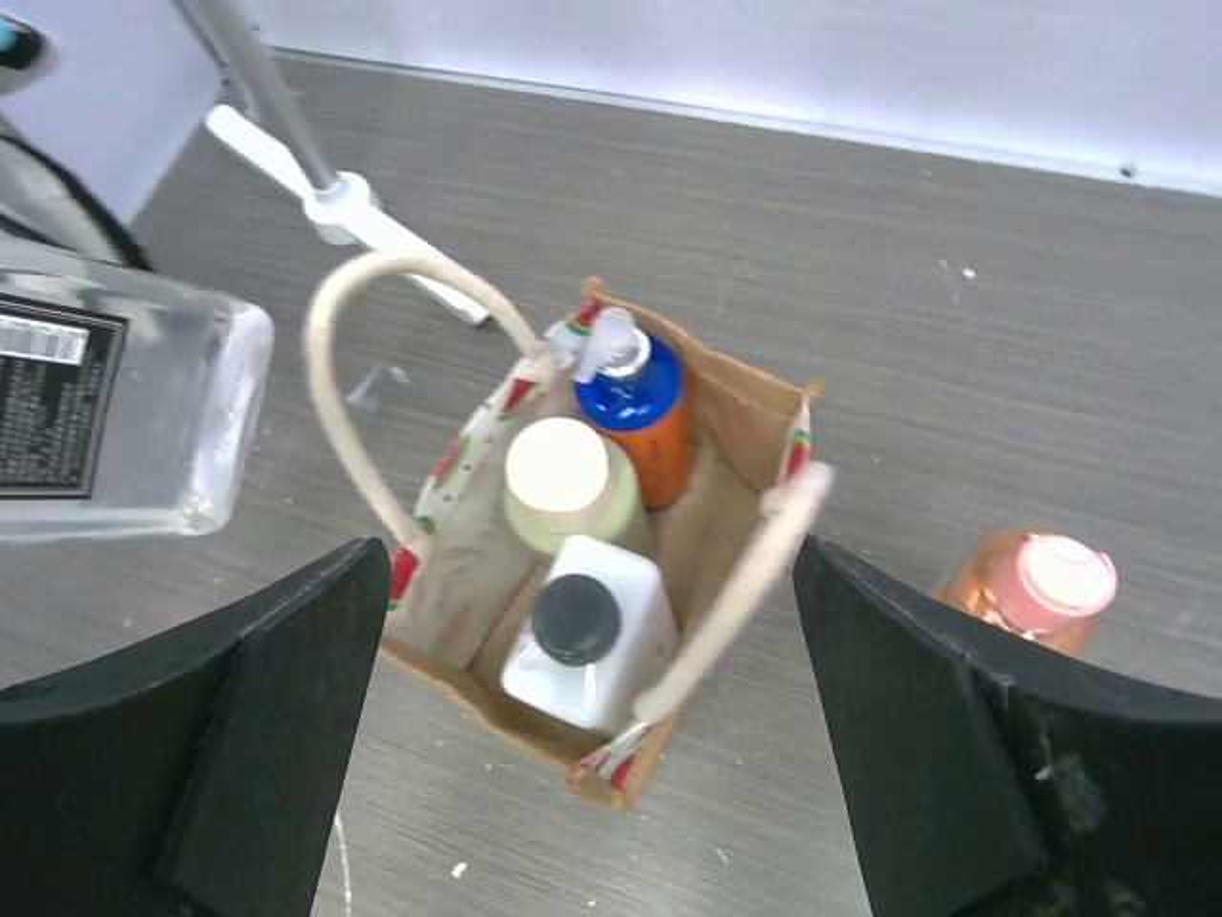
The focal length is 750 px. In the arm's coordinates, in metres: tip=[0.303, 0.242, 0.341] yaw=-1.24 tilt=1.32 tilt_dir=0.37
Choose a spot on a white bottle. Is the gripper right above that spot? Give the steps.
White bottle: at (596, 644)
Where the gripper would land: (660, 696)
Gap right in the image ≈ -0.022 m
Gap up in the image ≈ 0.015 m
Image right, in the arm's axes = (cos(yaw), sin(yaw)) = (cos(-1.24), sin(-1.24)) = (0.325, -0.946)
Image up, in the arm's axes = (-sin(yaw), cos(yaw)) = (0.946, 0.325)
Move = gap right × image right + gap up × image up = -0.022 × (0.325, -0.946) + 0.015 × (0.946, 0.325) = (0.007, 0.026) m
New position = tip + move = (0.303, 0.242) + (0.007, 0.026) = (0.310, 0.268) m
Distance to move = √(0.007² + 0.026²) = 0.027 m
Lined up (within 0.02 m)? 0.027 ≥ 0.02, so no
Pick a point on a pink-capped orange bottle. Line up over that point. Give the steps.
Pink-capped orange bottle: at (1037, 583)
Where the gripper would land: (660, 696)
Gap right in the image ≈ 0.135 m
Gap up in the image ≈ 0.026 m
Image right, in the arm's axes = (cos(yaw), sin(yaw)) = (cos(-1.24), sin(-1.24)) = (0.325, -0.946)
Image up, in the arm's axes = (-sin(yaw), cos(yaw)) = (0.946, 0.325)
Move = gap right × image right + gap up × image up = 0.135 × (0.325, -0.946) + 0.026 × (0.946, 0.325) = (0.068, -0.119) m
New position = tip + move = (0.303, 0.242) + (0.068, -0.119) = (0.371, 0.123) m
Distance to move = √(0.068² + (-0.119)²) = 0.137 m
Lined up to begin with (within 0.02 m)? 0.137 ≥ 0.02, so no
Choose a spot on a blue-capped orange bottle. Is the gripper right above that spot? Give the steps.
Blue-capped orange bottle: at (631, 390)
Where the gripper would land: (660, 696)
Gap right in the image ≈ -0.010 m
Gap up in the image ≈ 0.148 m
Image right, in the arm's axes = (cos(yaw), sin(yaw)) = (cos(-1.24), sin(-1.24)) = (0.325, -0.946)
Image up, in the arm's axes = (-sin(yaw), cos(yaw)) = (0.946, 0.325)
Move = gap right × image right + gap up × image up = -0.010 × (0.325, -0.946) + 0.148 × (0.946, 0.325) = (0.137, 0.058) m
New position = tip + move = (0.303, 0.242) + (0.137, 0.058) = (0.440, 0.300) m
Distance to move = √(0.137² + 0.058²) = 0.149 m
Lined up (within 0.02 m)? 0.149 ≥ 0.02, so no
